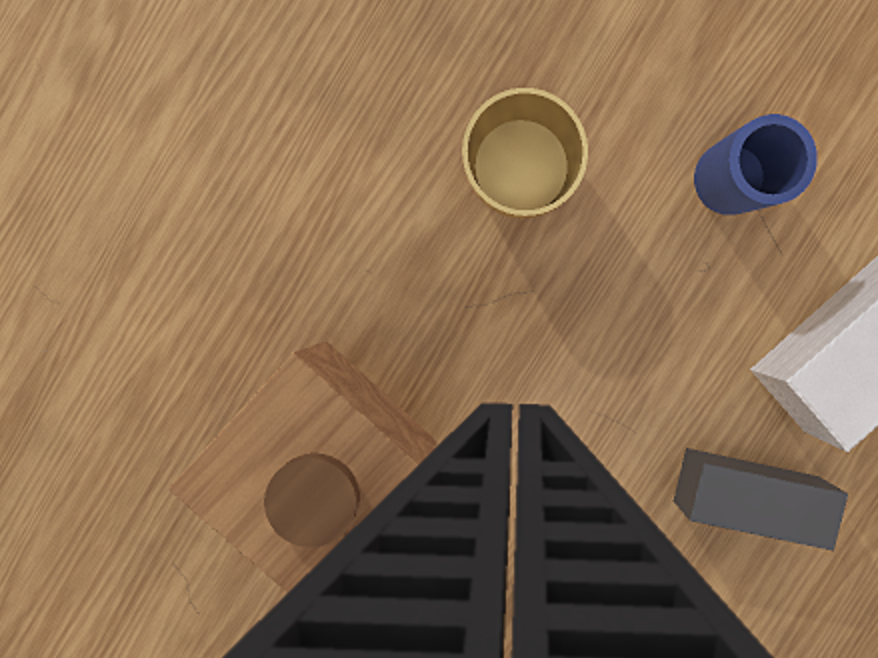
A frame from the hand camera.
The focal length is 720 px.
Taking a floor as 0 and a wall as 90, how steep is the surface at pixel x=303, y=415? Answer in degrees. About 0°
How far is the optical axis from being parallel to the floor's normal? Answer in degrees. About 5°
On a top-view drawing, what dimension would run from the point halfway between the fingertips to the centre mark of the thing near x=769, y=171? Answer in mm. About 115 mm
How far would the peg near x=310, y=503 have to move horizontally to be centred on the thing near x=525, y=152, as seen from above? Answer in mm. About 138 mm
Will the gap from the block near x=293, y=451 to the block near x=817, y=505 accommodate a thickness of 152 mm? No
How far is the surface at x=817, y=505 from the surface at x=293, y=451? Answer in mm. About 195 mm
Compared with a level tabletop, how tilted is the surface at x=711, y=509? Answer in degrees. About 0°
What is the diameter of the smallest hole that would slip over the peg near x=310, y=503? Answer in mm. About 30 mm
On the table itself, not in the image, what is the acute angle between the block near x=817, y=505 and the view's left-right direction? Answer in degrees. About 12°
